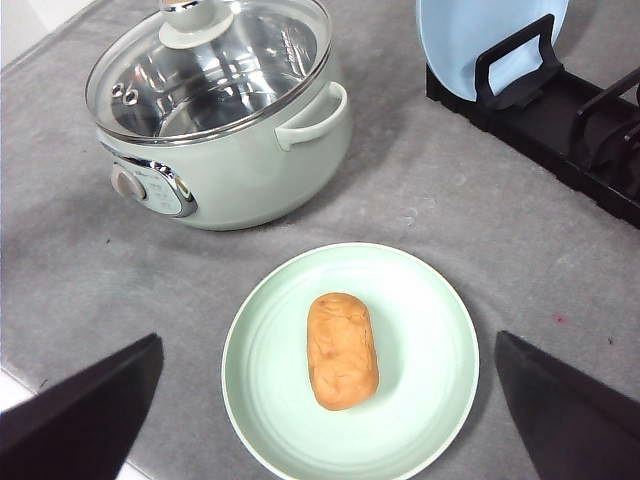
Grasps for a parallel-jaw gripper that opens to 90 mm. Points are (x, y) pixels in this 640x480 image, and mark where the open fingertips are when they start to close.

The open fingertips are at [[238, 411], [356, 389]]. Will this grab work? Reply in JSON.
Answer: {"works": false, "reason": "finger_hits_object"}

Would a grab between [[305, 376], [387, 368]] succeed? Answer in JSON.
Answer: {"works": true}

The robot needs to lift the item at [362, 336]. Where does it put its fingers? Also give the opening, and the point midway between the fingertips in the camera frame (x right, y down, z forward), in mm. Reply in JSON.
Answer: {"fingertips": [[299, 356], [389, 343]], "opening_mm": 69, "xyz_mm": [12, 85, 345]}

